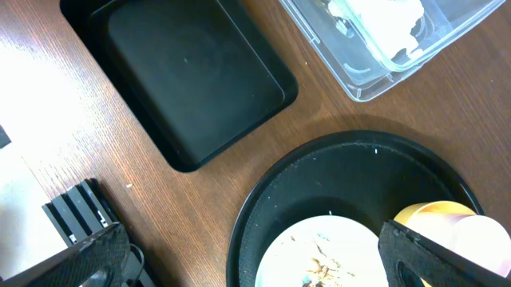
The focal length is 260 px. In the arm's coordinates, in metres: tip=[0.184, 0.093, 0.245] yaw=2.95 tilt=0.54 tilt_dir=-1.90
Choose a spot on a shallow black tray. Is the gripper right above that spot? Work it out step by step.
Shallow black tray: at (359, 174)
Going straight down, the gripper lands at: (239, 184)
Error right in the picture ≈ 0.169 m
Error up in the picture ≈ 0.015 m
Picture right, in the arm's axes = (cos(yaw), sin(yaw)) = (cos(2.95), sin(2.95)) = (-0.982, 0.190)
Picture up, in the arm's axes = (-sin(yaw), cos(yaw)) = (-0.190, -0.982)
Move = error right × picture right + error up × picture up = 0.169 × (-0.982, 0.190) + 0.015 × (-0.190, -0.982) = (-0.169, 0.017) m
Goal = tip + move = (0.184, 0.093) + (-0.169, 0.017) = (0.015, 0.110) m
Distance to move = √((-0.169)² + 0.017²) = 0.170 m
Lined up (within 0.02 m)? 0.170 ≥ 0.02, so no
